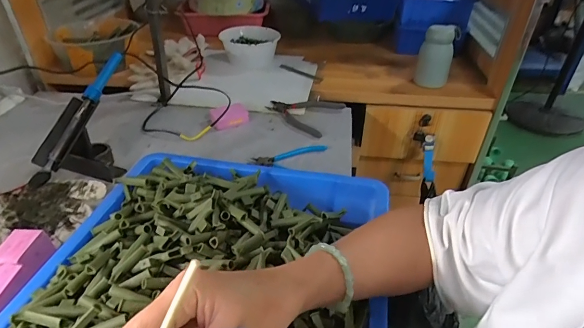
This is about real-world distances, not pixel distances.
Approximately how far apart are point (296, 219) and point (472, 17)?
87.9 centimetres

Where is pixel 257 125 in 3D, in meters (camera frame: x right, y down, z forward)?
(-0.079, -0.088, 0.840)

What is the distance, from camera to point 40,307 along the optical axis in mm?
351

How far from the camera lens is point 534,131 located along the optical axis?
222.7 centimetres

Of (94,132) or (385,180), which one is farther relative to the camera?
(385,180)

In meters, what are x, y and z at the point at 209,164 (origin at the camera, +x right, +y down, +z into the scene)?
(-0.126, 0.001, 0.570)

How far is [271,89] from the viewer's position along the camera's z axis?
0.99m

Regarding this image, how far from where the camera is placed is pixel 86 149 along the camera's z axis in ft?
2.17

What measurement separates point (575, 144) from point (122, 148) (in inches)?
103.30

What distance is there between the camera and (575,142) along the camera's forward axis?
2.29m

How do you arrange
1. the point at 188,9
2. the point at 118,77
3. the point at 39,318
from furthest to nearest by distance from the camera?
the point at 188,9
the point at 118,77
the point at 39,318

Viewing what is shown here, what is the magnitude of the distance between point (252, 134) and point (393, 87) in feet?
1.31

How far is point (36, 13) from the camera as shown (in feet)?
3.37

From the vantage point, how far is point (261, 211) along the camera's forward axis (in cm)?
49.5

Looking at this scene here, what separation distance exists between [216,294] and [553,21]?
2.84m

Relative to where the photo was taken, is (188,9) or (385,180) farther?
(188,9)

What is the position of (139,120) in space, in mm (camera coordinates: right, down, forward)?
(-349, -99, 849)

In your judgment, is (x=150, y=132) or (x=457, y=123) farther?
(x=457, y=123)

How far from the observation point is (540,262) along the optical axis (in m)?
0.26

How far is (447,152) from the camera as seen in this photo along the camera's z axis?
96.2 centimetres

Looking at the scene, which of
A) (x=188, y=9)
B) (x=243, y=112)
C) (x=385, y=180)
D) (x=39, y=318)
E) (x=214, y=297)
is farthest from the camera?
(x=188, y=9)

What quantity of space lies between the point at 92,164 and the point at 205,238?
0.37 metres

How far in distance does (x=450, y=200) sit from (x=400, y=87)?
64.3cm
